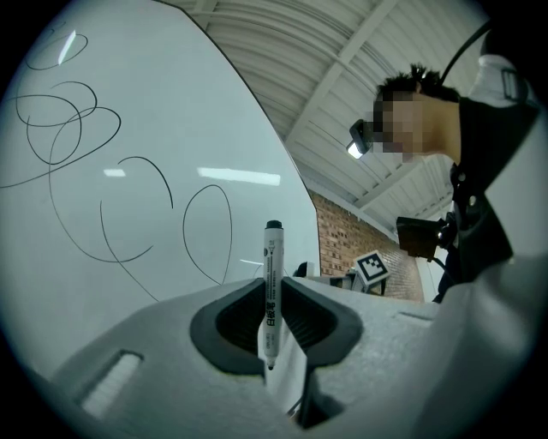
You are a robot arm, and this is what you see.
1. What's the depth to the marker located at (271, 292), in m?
0.094 m
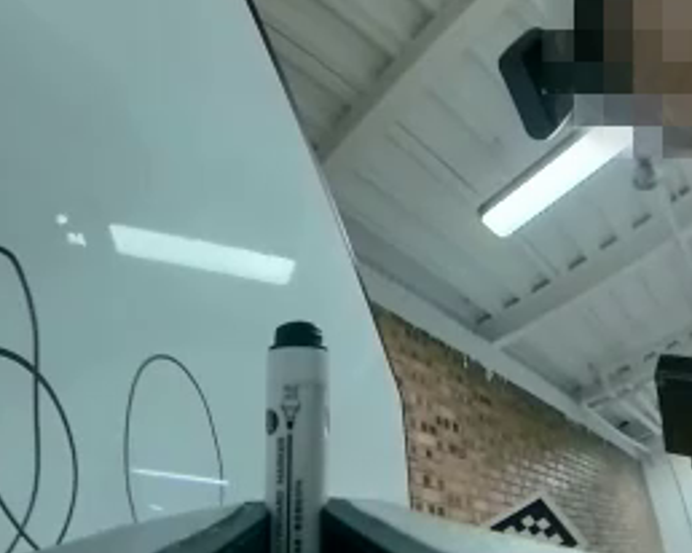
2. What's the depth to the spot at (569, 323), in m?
2.939 m
